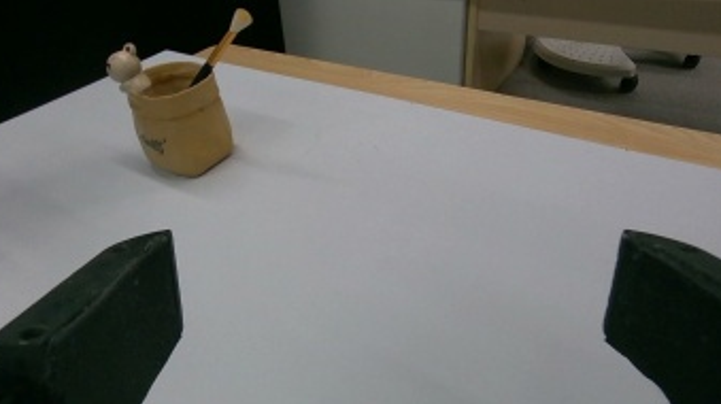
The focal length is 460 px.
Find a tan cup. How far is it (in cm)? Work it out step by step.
Pixel: (183, 128)
Edges: (167, 65), (194, 174)
Size in the image = sqrt((194 - 167)**2 + (174 - 65)**2) = 112 px
Physical size ~ 9.9 cm
Distance = focal length * physical size / size in the image = 460 * 9.9 / 112 = 40.7 cm
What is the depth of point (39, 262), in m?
0.34
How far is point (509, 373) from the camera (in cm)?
23.6
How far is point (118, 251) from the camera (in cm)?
7.8
